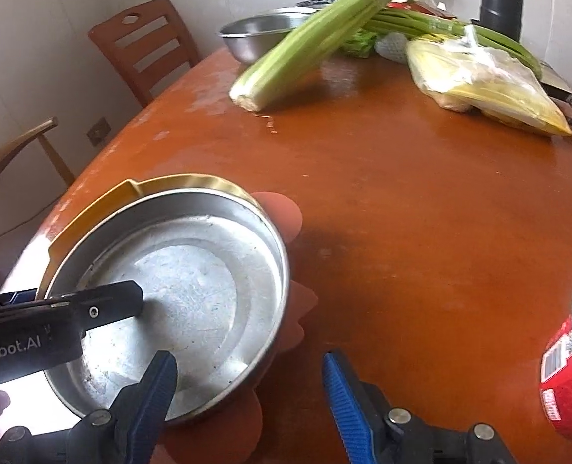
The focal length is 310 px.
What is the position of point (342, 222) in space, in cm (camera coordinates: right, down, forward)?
(3.9, -0.7, 20.8)

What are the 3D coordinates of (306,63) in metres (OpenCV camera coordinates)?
(0.028, -0.192, 0.309)

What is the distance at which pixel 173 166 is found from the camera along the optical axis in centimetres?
27.4

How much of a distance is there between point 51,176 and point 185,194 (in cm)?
94.6

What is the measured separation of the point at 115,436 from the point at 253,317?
82 mm

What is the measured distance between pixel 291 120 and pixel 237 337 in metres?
0.238

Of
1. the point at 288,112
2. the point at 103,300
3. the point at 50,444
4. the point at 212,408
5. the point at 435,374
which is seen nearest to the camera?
the point at 50,444

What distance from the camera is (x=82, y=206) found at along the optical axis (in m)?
0.259

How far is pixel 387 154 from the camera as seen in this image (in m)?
0.254

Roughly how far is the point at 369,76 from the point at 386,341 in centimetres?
35.1

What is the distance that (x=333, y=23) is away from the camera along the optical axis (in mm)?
306

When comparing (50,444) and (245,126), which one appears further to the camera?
(245,126)

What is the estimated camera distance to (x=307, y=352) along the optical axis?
0.153 meters

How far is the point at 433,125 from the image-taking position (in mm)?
284

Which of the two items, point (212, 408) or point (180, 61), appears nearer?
point (212, 408)

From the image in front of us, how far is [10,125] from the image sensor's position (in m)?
0.617

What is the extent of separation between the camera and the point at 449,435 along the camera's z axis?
65mm

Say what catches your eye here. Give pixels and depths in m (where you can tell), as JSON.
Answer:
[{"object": "red tub", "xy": [564, 378]}, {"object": "orange mat", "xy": [215, 442], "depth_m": 0.094}, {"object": "brown table", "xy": [430, 208], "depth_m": 0.211}]
